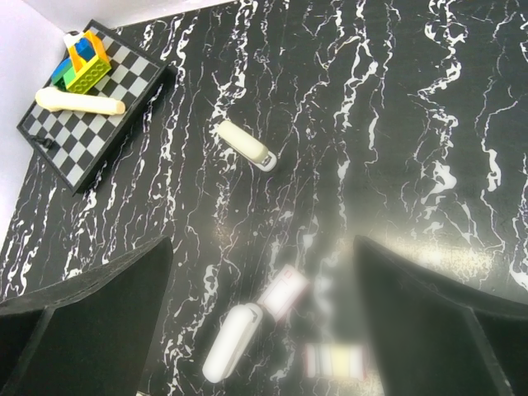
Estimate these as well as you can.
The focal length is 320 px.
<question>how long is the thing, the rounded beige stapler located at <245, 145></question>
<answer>approximately 109 mm</answer>
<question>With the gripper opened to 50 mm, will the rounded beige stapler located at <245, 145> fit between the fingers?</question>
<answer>yep</answer>
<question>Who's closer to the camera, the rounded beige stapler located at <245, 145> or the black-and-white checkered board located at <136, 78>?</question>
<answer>the rounded beige stapler</answer>
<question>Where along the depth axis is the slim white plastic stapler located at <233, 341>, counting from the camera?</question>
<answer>approximately 402 mm</answer>
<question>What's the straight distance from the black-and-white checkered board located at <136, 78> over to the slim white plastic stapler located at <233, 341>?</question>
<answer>approximately 528 mm</answer>
